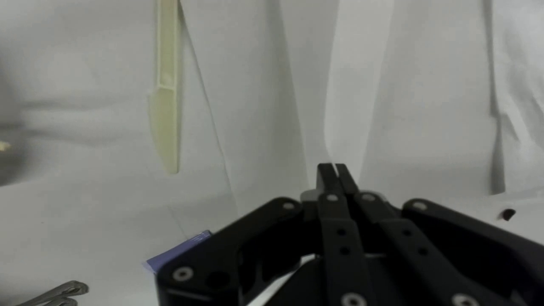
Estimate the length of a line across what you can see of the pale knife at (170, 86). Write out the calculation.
Real span: about 1.6 cm
Edge pixels: (155, 86), (181, 87)
Span in the image = sqrt((181 - 155)^2 + (87 - 86)^2) = 26 px
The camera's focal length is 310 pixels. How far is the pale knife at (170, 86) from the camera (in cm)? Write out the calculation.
Distance from the camera = focal length * real span / span in the image = 310 * 1.6 / 26 = 19.1 cm
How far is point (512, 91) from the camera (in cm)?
18.8
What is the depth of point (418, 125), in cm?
20.3
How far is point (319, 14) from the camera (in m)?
0.17
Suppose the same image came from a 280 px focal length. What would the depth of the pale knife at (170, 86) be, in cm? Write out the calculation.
Distance from the camera = focal length * real span / span in the image = 280 * 1.6 / 26 = 17.2 cm
